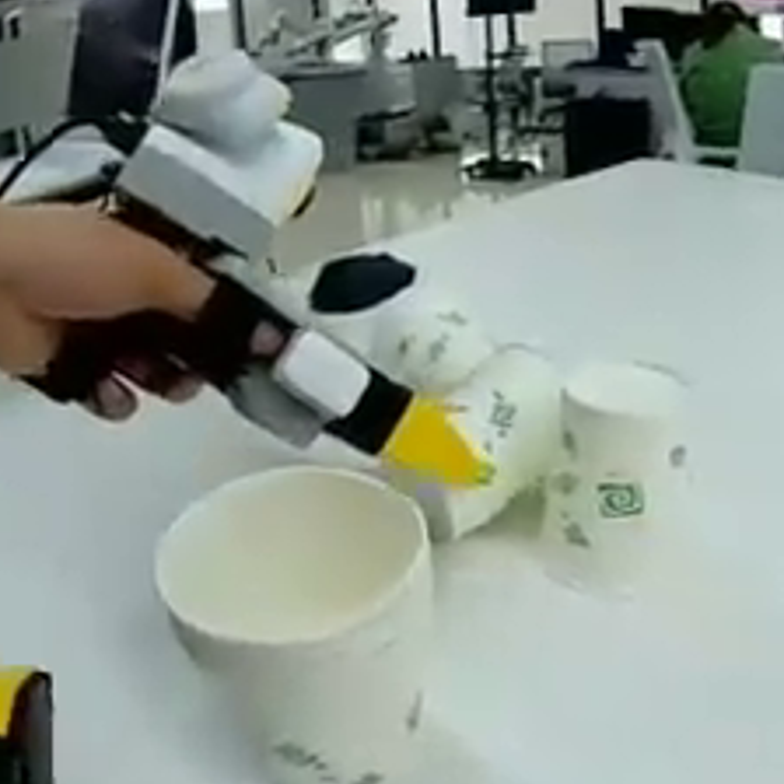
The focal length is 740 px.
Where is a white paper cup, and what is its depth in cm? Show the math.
Position in the image: (502, 411)
Edges: (447, 392), (524, 488)
Size in pixels = sqrt((524 - 447)^2 + (488 - 392)^2) = 123 px
True size: about 5.6 cm
Depth = focal length * true size / size in pixels = 740 * 5.6 / 123 = 33.7 cm
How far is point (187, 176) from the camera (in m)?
0.254
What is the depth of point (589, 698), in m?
0.246
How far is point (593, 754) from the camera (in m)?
0.221
